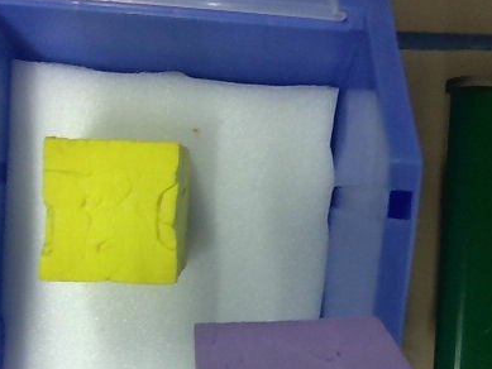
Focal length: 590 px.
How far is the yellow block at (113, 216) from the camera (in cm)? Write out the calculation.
Physical span ≈ 6.0 cm
Edges: (111, 280), (117, 141)
Span in pixels = √((117 − 111)² + (280 − 141)²) = 139 px
Distance from the camera = focal length × physical span / span in pixels = 590 × 6.0 / 139 = 25.5 cm
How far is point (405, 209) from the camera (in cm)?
20.9
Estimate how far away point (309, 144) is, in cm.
31.0
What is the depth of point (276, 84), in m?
0.31
